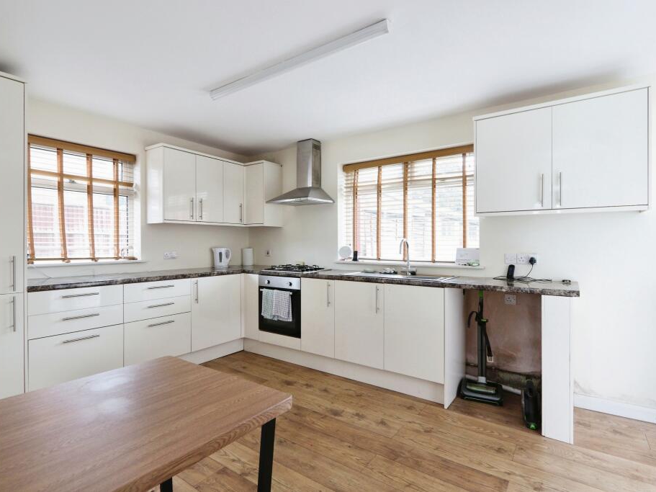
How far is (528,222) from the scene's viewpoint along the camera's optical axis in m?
3.01

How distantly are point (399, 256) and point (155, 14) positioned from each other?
9.50ft

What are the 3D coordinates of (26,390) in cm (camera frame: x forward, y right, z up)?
(262, -215, -103)

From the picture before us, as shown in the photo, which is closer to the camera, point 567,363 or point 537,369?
point 567,363

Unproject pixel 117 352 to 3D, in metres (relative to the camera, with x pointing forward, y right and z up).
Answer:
(3.11, -1.78, -0.91)

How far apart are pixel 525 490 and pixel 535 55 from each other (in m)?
2.58

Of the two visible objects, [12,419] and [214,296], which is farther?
[214,296]

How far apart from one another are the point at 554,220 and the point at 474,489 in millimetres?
2100

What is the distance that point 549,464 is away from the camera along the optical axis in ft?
6.75

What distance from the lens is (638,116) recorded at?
7.67 ft

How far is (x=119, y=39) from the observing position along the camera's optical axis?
2.22 metres

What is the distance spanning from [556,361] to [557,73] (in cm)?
202

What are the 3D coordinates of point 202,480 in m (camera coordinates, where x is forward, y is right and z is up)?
(1.98, -0.68, -1.27)

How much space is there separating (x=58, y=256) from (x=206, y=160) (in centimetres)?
172

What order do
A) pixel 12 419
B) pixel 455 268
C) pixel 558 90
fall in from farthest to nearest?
pixel 455 268 > pixel 558 90 > pixel 12 419

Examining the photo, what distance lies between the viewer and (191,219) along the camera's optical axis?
3997mm

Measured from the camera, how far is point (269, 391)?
1.25 meters

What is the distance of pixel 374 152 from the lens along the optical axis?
12.9ft

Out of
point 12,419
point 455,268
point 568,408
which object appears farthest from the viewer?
point 455,268

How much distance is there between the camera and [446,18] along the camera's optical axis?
6.53 ft

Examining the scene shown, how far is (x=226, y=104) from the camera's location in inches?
127

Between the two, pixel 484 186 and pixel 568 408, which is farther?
pixel 484 186

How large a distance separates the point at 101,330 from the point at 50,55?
2.03m
